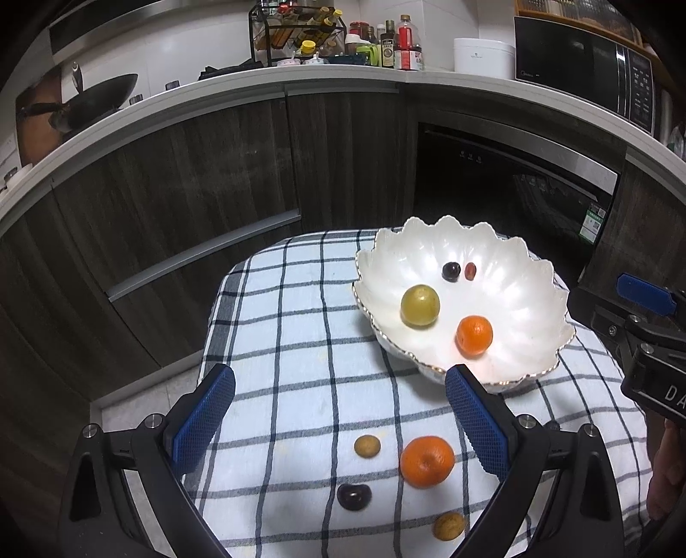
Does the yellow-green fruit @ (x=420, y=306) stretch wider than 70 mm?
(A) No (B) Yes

A

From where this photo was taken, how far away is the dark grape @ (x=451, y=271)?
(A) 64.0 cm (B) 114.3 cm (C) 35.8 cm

C

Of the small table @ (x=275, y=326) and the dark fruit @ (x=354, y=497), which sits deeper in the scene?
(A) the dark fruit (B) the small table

B

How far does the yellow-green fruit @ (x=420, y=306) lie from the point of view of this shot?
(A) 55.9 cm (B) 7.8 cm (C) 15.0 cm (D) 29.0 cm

D

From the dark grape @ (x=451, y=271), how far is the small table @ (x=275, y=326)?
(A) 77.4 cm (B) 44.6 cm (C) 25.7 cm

C

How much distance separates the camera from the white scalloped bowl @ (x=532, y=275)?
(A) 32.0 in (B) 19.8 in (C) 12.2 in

C

